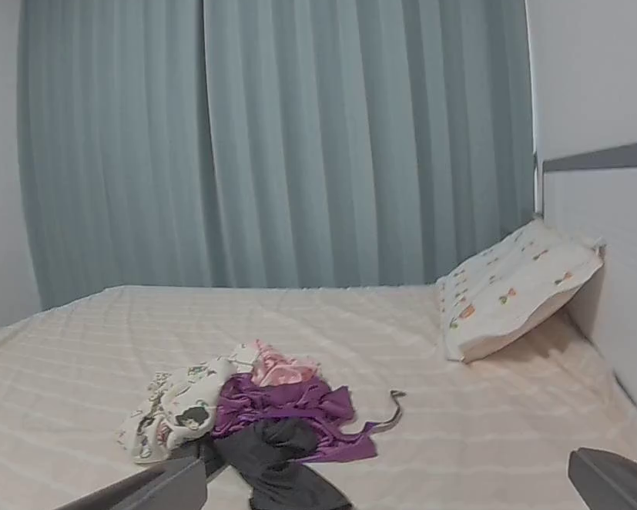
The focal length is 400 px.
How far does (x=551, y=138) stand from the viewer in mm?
1152

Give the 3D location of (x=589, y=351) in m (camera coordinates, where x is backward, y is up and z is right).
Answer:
(-0.712, -0.207, 0.570)

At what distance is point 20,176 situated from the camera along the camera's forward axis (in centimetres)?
261.5

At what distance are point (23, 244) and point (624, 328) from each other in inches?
136.74

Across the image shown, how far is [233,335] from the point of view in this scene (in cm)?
117.7

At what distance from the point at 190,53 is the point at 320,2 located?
0.754 meters

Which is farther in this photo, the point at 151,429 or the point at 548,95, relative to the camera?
the point at 548,95

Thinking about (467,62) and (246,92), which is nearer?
(467,62)

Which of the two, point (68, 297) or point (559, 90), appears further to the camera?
point (68, 297)

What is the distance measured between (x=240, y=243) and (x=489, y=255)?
1.289m

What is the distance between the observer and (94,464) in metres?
0.598

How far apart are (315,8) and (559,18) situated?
118.8 centimetres

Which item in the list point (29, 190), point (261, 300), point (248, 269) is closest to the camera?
point (261, 300)

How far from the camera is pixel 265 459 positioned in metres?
0.527

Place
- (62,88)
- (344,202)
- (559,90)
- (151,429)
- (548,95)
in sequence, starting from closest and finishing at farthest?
(151,429) → (559,90) → (548,95) → (344,202) → (62,88)

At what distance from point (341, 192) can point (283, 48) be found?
76.8cm

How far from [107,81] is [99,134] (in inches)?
12.88

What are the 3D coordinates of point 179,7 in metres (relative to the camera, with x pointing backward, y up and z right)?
(-1.987, 1.363, -0.807)

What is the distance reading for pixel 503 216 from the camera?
5.517 feet

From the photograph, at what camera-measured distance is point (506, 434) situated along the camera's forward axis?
1.824 feet

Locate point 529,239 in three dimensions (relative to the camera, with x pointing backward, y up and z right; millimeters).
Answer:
(-1074, 49, 621)

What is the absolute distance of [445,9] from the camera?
1.557 metres

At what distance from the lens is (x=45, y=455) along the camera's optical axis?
2.031 feet
